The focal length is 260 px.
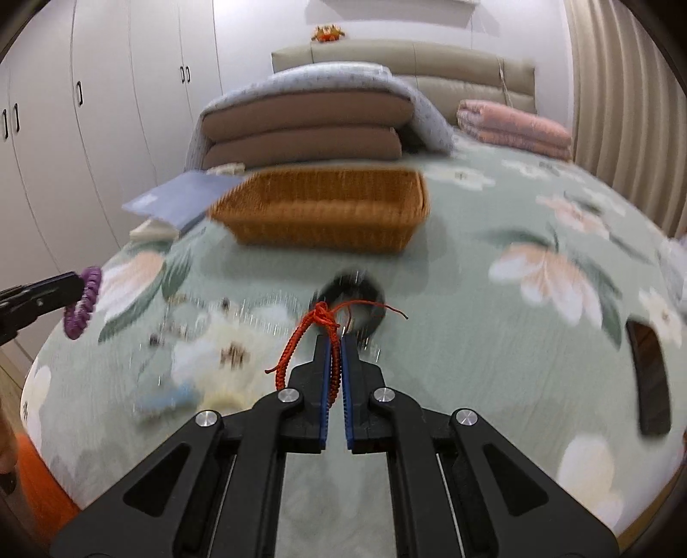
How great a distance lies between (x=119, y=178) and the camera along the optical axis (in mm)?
920

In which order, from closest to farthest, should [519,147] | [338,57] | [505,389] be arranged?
1. [505,389]
2. [519,147]
3. [338,57]

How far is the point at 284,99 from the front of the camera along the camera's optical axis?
0.623 m

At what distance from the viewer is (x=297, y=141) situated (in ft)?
2.232

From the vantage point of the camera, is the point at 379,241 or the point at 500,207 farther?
the point at 500,207

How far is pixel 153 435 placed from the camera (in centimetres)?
15.0

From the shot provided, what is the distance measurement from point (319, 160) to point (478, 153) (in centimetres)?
60.9

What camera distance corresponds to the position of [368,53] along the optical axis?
1272 millimetres

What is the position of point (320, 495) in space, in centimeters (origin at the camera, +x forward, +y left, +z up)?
(12.3, 0.9, -13.9)

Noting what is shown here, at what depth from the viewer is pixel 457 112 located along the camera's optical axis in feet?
4.514

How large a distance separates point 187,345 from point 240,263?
0.448 ft

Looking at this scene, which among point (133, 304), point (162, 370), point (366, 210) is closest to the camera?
point (162, 370)

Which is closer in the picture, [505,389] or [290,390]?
[290,390]

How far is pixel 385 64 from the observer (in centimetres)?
130.1

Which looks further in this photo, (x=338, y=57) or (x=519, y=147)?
(x=338, y=57)

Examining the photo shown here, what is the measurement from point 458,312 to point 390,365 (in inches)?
3.55

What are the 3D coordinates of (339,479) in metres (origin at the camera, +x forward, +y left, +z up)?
(0.132, -0.003, -0.131)

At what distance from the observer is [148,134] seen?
3.436ft

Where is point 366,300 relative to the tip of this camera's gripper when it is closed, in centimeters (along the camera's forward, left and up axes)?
(10.4, -2.6, 1.4)

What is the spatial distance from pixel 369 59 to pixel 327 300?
5.865ft

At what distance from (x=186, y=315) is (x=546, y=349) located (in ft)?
1.220

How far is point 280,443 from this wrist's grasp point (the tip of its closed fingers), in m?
0.070

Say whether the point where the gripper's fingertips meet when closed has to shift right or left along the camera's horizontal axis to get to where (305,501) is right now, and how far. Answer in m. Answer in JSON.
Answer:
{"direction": "left", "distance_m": 0.020}

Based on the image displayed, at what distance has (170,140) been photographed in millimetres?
1239

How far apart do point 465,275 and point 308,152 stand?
1.935ft

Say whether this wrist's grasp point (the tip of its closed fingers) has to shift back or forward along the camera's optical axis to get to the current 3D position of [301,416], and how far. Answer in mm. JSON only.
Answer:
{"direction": "back", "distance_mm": 57}

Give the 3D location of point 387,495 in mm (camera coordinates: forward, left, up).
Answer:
(120, -33, -137)
